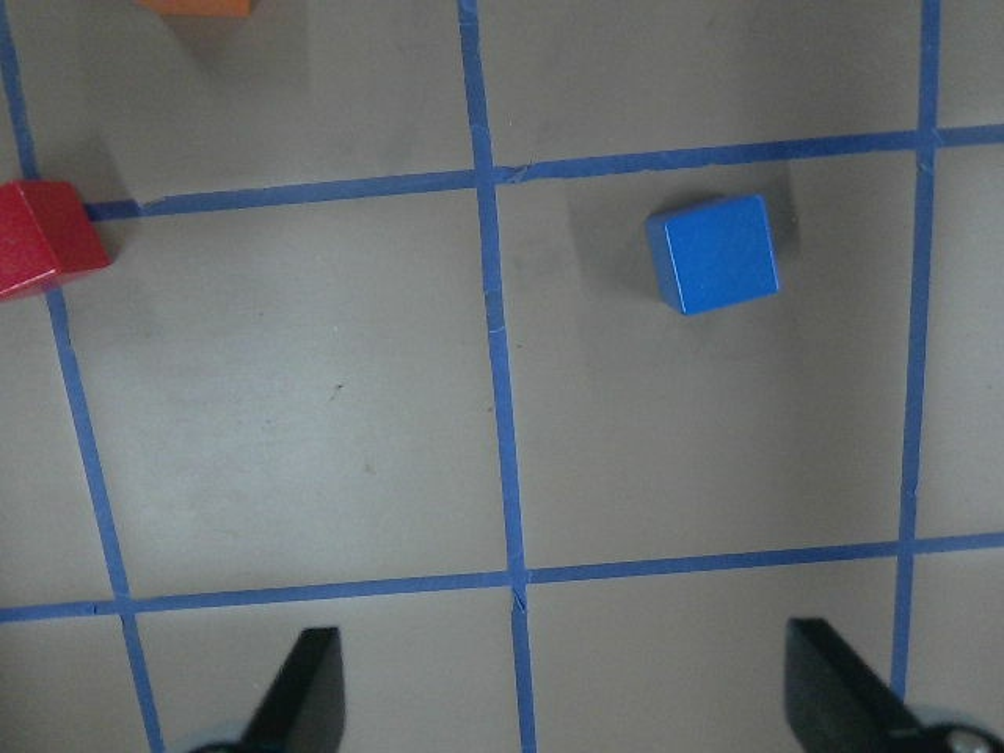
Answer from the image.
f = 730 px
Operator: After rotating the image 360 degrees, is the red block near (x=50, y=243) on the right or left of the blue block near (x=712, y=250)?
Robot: Left.
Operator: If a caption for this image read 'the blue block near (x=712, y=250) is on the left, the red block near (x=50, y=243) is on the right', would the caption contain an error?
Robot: Yes.
